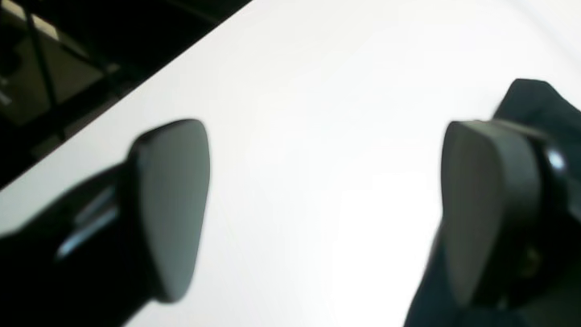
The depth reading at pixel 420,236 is twenty-four centimetres.
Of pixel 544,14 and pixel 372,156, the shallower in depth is pixel 372,156.
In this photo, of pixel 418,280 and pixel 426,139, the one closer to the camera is pixel 418,280.
